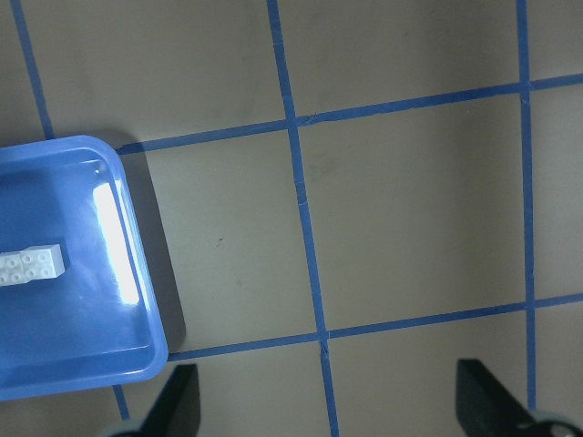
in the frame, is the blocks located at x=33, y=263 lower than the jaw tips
no

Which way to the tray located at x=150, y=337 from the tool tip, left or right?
left

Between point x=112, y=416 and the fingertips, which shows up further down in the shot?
point x=112, y=416

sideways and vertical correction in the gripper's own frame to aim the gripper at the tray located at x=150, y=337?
left: 6.9 inches, down: 4.4 inches

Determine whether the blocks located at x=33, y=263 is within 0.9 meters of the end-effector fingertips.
yes

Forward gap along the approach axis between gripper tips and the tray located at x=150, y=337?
roughly 12.2 inches

